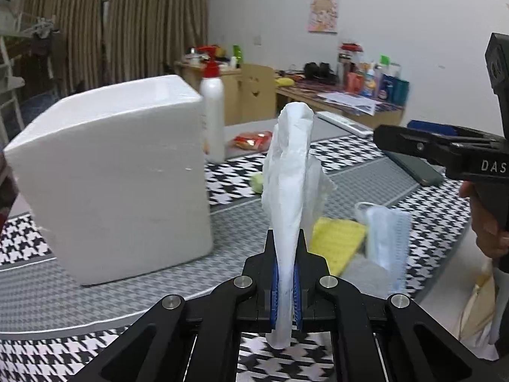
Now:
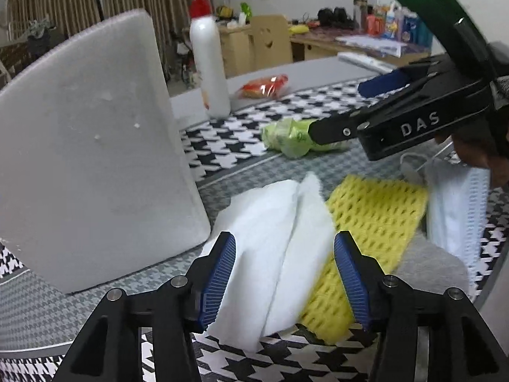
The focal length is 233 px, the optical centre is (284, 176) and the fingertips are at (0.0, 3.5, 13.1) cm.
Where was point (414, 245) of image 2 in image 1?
[354, 261]
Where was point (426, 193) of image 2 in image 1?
[366, 228]
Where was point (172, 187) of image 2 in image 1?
[196, 211]
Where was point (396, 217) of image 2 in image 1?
[339, 242]
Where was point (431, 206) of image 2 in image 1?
[369, 236]
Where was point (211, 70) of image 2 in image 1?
[215, 122]
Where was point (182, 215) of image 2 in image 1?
[200, 230]
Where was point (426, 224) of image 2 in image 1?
[365, 247]
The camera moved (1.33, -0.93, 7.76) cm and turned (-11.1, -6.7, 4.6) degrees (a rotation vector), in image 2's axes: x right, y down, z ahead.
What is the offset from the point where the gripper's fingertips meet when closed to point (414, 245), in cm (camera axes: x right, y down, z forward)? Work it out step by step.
In image 1: (354, 261)
Lens distortion: large, but it mostly cancels out here
Without the rotation = (354, 261) rotated by (11.1, 6.7, -4.6) degrees = (386, 208)
Shift in y = 208 − 245 = -37 px
Pixels from centre = 208 − 176 = 32 px
Depth = (focal length × move down − pixels from centre × move ahead) / shift = (233 × (-0.93) − 32 × 7.76) / (-37) = (-216.69 − 248.32) / (-37) = -465.01 / (-37) = 12.6 cm
Right of the camera ≈ 8.2 cm
Down from the camera ≈ 4.4 cm
Offset = (right, down, depth) − fingertips = (8.2, 4.4, 12.6) − (0.0, 3.5, 13.1) = (8.2, 0.9, -0.5) cm
Between the fingers? no
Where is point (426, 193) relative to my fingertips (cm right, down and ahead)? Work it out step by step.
In image 1: (366, 228)
Lens distortion: too large to triangulate
Depth by eye ≈ 13.0 cm
Right of the camera ≈ 9.2 cm
Down from the camera ≈ 1.1 cm
Offset = (right, down, depth) − fingertips = (9.2, 1.1, 13.0) − (0.0, 3.5, 13.1) = (9.2, -2.4, -0.1) cm
Between the fingers? no
